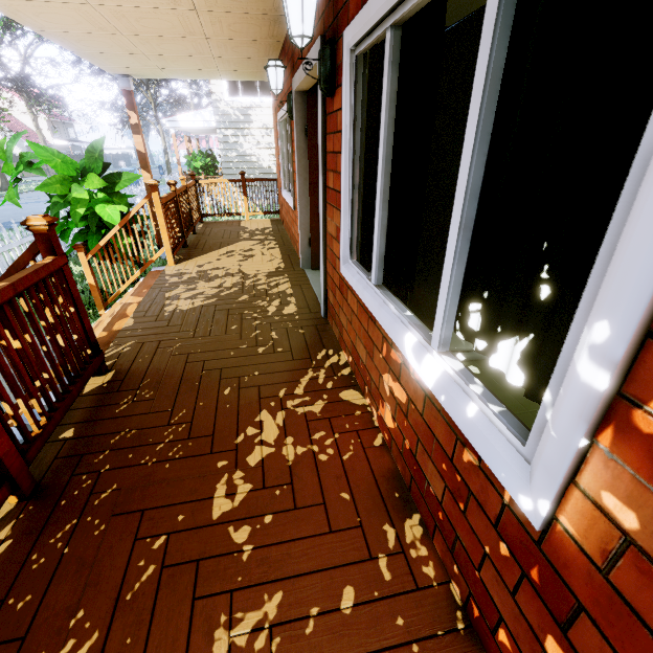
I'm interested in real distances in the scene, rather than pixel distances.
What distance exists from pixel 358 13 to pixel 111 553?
9.20 feet

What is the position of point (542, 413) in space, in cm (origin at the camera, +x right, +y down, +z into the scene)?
(52, 21, 80)

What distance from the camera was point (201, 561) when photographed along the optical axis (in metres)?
1.40

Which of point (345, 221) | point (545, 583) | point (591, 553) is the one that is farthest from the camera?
point (345, 221)

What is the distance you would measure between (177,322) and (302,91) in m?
2.98

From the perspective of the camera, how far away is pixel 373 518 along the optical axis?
5.11 feet

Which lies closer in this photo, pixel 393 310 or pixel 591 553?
pixel 591 553

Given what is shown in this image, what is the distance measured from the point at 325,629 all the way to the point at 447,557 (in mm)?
535

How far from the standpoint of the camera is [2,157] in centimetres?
497

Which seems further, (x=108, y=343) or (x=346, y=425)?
(x=108, y=343)

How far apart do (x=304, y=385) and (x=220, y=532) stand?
1.11 metres

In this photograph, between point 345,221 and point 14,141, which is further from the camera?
point 14,141

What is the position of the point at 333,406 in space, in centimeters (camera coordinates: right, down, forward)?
(4, 54, 224)

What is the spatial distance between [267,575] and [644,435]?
4.50ft

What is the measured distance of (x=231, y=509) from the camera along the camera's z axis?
1601 mm

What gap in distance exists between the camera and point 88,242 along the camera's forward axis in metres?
5.12

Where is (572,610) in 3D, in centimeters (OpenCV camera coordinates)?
(56, 65, 76)

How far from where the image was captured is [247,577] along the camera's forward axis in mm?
1343

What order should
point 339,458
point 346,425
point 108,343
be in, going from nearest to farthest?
point 339,458, point 346,425, point 108,343

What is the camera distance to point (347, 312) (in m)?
2.55

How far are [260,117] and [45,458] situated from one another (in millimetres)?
15680

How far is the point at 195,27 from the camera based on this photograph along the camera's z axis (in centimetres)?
397

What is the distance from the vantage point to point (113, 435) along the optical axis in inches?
79.4
